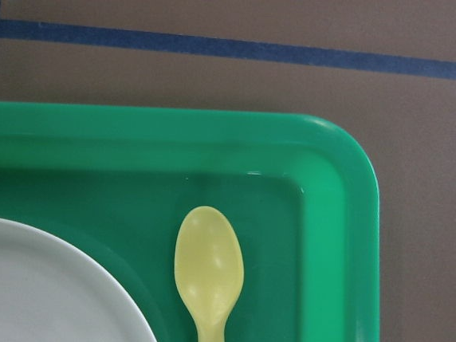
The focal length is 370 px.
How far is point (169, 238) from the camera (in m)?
0.19
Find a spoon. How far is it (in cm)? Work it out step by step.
Location: (209, 271)
Endpoints: (179, 294), (239, 294)
Size in the image = 239 - 179 = 60 px
True size ≈ 2.9 cm
Distance = focal length * true size / size in the image = 370 * 2.9 / 60 = 17.9 cm
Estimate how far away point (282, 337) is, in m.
0.19
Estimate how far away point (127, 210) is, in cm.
19.0
